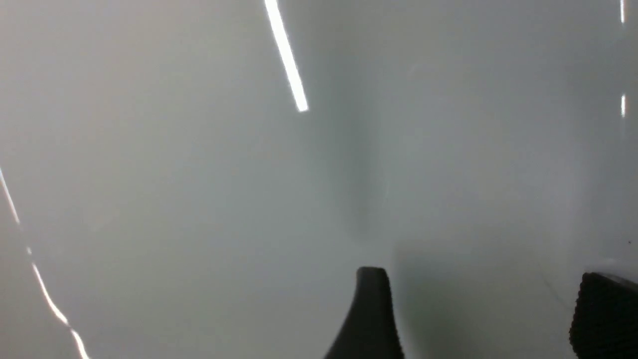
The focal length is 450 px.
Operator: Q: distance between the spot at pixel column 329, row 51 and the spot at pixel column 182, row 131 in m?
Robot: About 0.053 meters, straight-line.
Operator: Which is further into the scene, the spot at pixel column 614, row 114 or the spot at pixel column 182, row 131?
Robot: The spot at pixel column 182, row 131, by depth.
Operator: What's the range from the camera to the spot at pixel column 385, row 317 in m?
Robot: Looks like 0.091 meters.
